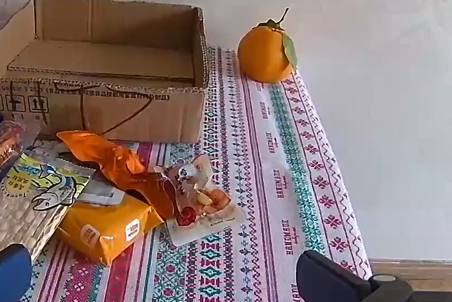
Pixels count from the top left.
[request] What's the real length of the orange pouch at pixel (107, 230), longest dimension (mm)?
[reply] 64
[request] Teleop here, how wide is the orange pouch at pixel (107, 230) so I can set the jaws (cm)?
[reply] 4.4
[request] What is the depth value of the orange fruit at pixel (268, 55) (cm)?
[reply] 54.6
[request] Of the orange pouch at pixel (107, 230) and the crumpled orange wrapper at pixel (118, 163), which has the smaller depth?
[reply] orange pouch
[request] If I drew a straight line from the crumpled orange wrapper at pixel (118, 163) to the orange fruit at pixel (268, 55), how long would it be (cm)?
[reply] 30.1
